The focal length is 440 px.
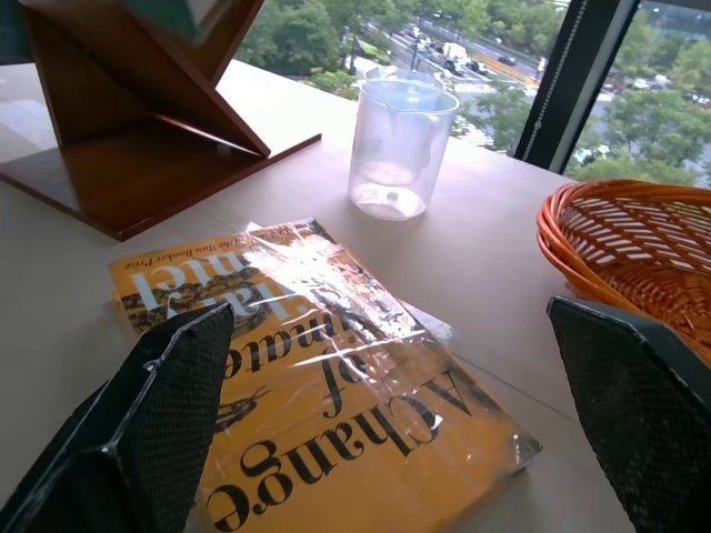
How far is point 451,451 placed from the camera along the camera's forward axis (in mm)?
204

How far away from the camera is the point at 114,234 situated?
13.11 inches

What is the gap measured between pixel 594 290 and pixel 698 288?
0.551 feet

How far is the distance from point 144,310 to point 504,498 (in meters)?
0.200

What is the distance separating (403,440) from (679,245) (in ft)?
1.048

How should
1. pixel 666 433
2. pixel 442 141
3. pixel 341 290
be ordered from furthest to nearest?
pixel 442 141
pixel 341 290
pixel 666 433

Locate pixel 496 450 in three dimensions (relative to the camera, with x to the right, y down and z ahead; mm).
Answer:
(70, 89, 210)

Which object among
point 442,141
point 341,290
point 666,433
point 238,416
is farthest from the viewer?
point 442,141

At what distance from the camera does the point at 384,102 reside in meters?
0.364

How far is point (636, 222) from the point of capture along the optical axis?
1.234 feet

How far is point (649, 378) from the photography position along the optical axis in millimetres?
68

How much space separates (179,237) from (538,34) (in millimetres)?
734

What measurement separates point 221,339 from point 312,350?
0.458 ft

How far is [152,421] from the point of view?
0.065m

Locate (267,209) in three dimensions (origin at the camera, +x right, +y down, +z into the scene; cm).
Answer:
(-7.7, -5.3, 40.8)

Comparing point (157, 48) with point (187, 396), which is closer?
point (187, 396)

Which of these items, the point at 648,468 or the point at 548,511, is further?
the point at 548,511

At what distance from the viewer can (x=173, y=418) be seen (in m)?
0.071

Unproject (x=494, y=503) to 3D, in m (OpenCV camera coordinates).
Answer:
(0.068, 0.112, 0.204)

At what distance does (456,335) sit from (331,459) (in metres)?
0.140

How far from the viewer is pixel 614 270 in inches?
14.38

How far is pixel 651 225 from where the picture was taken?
375 mm

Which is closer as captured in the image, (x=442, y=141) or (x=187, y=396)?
(x=187, y=396)
